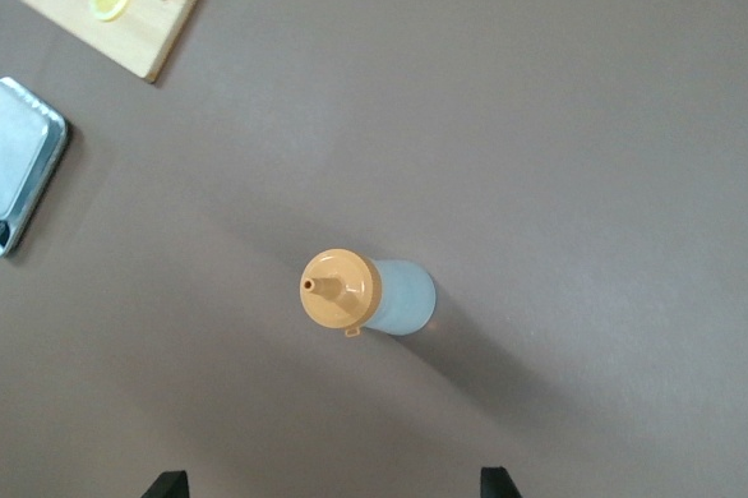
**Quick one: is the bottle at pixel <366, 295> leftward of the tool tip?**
nope

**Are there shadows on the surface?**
Yes, soft shadows fall across the surface.

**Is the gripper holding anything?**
No, the gripper isn't holding anything in view.

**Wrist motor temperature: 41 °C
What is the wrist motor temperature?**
The wrist motor temperature is 41 °C.

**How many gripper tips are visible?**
Two dark gripper tips are visible at the bottom edge.

